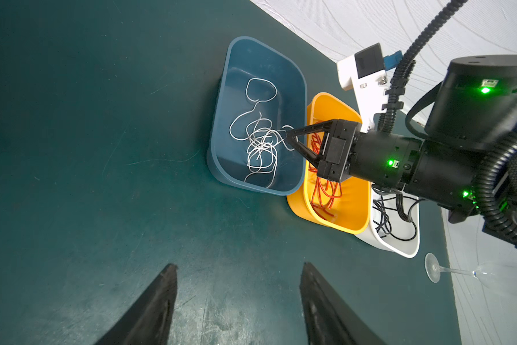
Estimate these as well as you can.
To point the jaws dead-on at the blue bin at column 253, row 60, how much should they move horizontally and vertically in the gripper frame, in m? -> To center the blue bin at column 253, row 60 on the tool axis, the gripper moves 0.029 m to the right and 0.092 m up.
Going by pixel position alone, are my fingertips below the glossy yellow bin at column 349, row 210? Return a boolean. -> True.
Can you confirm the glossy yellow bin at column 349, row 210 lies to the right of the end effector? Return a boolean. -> True
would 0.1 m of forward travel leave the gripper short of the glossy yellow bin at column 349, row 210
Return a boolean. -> True
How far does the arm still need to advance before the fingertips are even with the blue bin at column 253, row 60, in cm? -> Something like 34.5 cm.
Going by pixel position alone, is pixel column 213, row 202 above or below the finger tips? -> Pixel column 213, row 202 appears above the finger tips in the photo.
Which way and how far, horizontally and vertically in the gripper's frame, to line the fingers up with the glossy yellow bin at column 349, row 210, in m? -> Move the gripper 0.228 m to the right and 0.165 m down.
